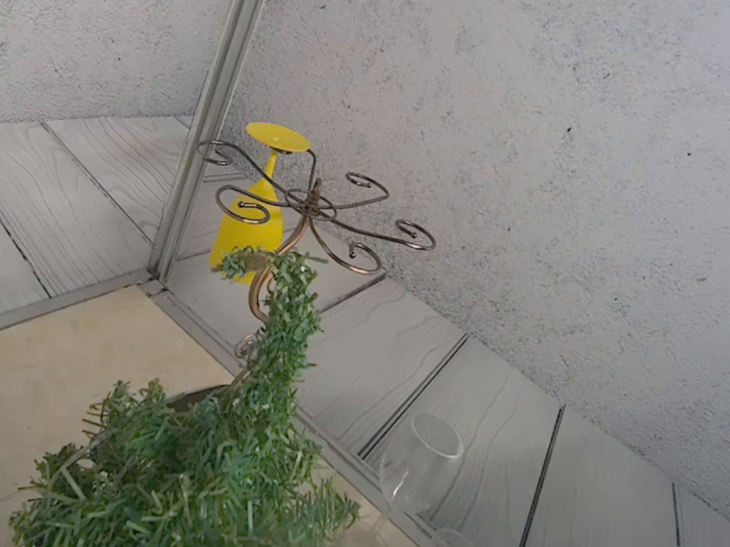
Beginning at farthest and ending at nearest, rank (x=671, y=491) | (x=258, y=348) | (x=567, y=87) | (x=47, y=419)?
(x=671, y=491), (x=567, y=87), (x=47, y=419), (x=258, y=348)

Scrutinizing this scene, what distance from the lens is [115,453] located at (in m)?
0.301

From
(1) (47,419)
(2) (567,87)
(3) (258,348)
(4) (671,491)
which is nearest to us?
(3) (258,348)

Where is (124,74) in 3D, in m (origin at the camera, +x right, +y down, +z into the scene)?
(-0.304, -0.235, 0.734)

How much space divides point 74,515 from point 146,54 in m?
0.611

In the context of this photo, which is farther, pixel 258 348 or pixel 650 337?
pixel 650 337

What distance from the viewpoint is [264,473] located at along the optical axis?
0.306 m

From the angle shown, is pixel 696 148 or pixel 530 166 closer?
pixel 696 148

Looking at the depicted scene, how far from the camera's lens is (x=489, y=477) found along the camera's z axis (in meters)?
0.868

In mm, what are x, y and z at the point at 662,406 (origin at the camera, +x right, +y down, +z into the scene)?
(306, 128, 757)

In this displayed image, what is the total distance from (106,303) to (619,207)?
0.656m

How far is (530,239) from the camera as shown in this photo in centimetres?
76.8

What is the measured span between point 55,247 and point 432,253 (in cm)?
49.8

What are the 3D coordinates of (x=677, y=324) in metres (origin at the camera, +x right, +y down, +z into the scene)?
(0.311, 0.044, 0.728)

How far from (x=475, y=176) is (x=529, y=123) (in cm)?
8.2

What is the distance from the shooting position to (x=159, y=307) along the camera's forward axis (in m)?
0.900

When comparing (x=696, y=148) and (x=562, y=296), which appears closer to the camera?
(x=696, y=148)

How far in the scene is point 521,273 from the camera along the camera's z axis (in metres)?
0.784

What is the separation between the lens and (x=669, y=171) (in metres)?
0.692

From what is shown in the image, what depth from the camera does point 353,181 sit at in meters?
0.829

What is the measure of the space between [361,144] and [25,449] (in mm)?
526

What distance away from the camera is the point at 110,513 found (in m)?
0.285

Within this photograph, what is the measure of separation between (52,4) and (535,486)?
0.771m
